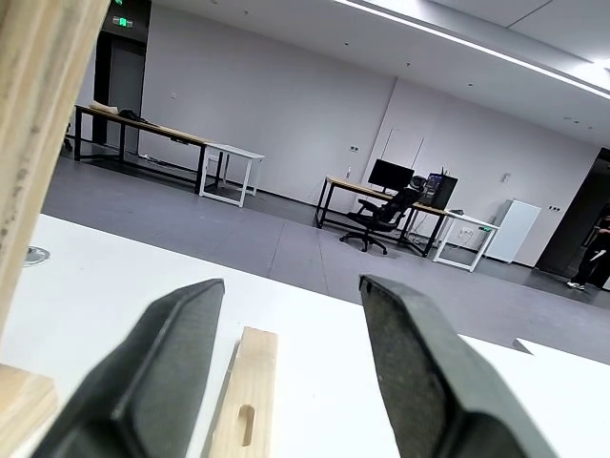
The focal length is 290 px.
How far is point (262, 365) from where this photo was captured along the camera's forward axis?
0.254 meters

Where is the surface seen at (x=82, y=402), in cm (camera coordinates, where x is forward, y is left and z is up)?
(4.9, 3.8, -2.6)

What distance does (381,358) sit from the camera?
0.083 meters

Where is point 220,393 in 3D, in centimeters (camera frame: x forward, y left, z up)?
(24.1, 6.8, -11.8)

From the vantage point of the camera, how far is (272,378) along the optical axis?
0.243 meters

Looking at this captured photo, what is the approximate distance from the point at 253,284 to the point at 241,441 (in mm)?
235

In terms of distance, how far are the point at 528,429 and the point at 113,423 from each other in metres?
0.071

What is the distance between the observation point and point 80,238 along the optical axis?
40.8cm

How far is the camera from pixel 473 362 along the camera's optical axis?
0.062 metres

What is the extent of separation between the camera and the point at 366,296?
0.095m

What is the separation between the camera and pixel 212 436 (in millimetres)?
205

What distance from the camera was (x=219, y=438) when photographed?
18.9cm

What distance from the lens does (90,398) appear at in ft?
0.164

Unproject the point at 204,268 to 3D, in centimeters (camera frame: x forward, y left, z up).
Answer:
(41.9, 14.2, -2.6)
